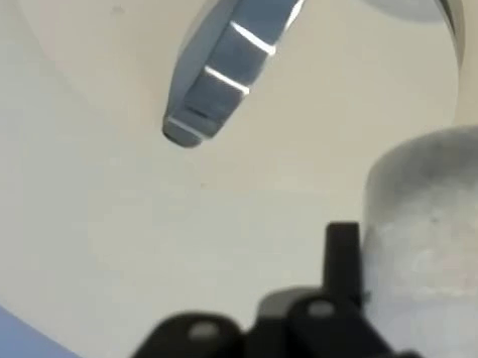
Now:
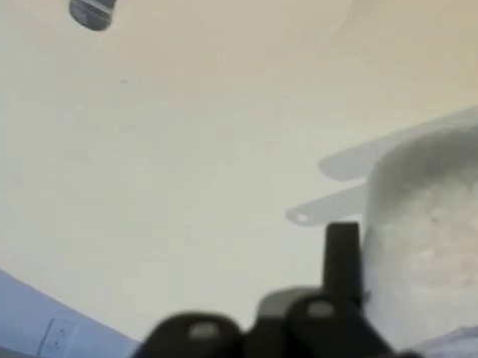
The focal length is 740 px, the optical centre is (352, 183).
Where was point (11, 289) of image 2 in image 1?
[42, 337]
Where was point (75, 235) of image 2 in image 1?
[132, 314]
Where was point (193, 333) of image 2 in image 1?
on the gripper
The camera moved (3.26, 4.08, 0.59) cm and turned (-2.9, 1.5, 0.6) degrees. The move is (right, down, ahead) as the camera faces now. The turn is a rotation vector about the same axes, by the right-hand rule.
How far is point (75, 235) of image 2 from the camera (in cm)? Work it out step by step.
In image 1: (132, 314)
Lens distortion: small
Corrected for the turn = (132, 314) rotated by (2.9, -1.5, -0.6) degrees = (114, 279)
Shift in y = 279 - 235 = 44 px
Pixels from centre = 279 - 183 = 96 px
Depth = (focal length * move down - pixels from centre * move ahead) / shift = (740 * 4.08 - 96 * 0.59) / 44 = (3019.2 - 56.64) / 44 = 2962.56 / 44 = 67.3 cm
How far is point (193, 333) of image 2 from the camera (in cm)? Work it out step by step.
In image 1: it moves with the camera, so can't triangulate
Depth ≈ 11.3 cm
